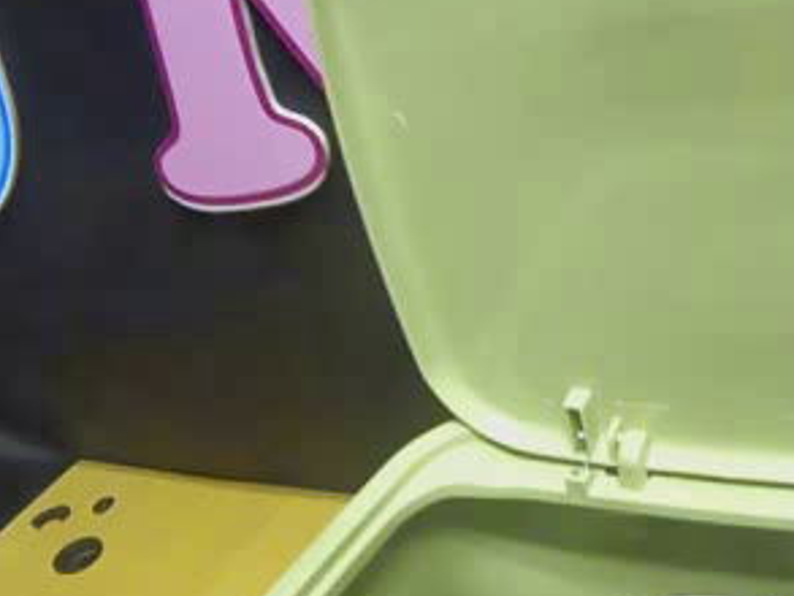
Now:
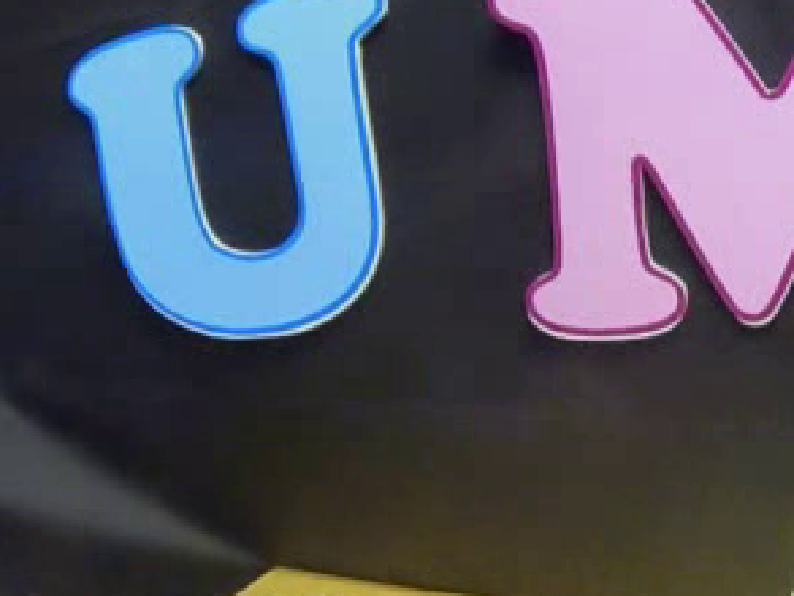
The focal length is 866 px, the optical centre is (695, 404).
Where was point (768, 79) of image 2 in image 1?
out of view
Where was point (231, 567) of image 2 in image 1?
[39, 466]
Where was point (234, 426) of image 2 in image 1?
out of view
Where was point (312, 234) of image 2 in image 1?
out of view
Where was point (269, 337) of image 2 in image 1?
out of view
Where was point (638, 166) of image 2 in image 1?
out of view
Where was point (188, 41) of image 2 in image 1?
out of view
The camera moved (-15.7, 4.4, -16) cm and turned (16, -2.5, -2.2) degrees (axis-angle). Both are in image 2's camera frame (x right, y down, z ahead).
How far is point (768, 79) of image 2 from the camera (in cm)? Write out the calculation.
Same point in image 1: out of view, so can't triangulate
Depth by eye ~ 50.0 cm
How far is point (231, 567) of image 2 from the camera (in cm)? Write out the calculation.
Same point in image 1: (39, 466)
Lens distortion: too large to triangulate
Depth by eye ~ 88.3 cm
